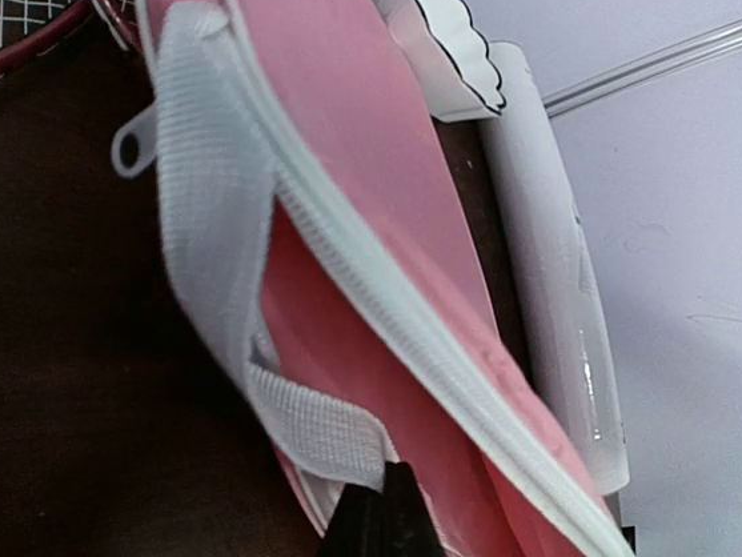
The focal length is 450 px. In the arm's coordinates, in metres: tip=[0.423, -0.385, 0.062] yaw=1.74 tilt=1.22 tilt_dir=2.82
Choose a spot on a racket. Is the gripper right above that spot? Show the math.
Racket: at (28, 7)
Where the gripper would land: (250, 480)
Gap right in the image ≈ -0.117 m
Gap up in the image ≈ 0.099 m
Image right, in the arm's axes = (cos(yaw), sin(yaw)) = (cos(1.74), sin(1.74)) = (-0.168, 0.986)
Image up, in the arm's axes = (-sin(yaw), cos(yaw)) = (-0.986, -0.168)
Move = gap right * image right + gap up * image up = -0.117 * (-0.168, 0.986) + 0.099 * (-0.986, -0.168) = (-0.078, -0.132) m
New position = tip + move = (0.423, -0.385) + (-0.078, -0.132) = (0.345, -0.517) m
Length of the move = sqrt((-0.078)^2 + (-0.132)^2) = 0.153 m
Lined up (within 0.02 m)? 0.153 >= 0.02, so no
